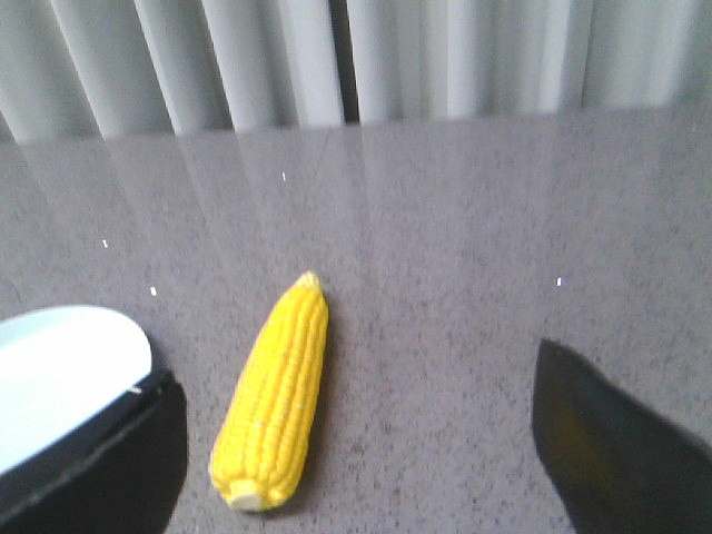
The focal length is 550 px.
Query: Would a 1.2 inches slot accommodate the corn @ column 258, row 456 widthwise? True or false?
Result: false
